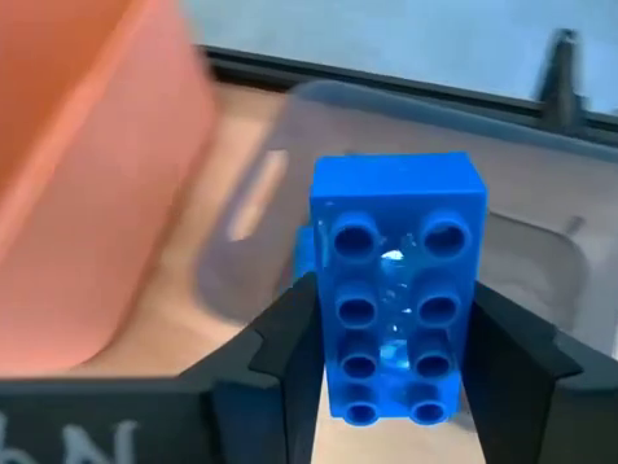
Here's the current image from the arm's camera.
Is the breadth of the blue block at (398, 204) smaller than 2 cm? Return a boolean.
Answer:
False
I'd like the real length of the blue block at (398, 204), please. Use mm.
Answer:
Roughly 62 mm.
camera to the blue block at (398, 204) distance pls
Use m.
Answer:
Roughly 0.08 m.
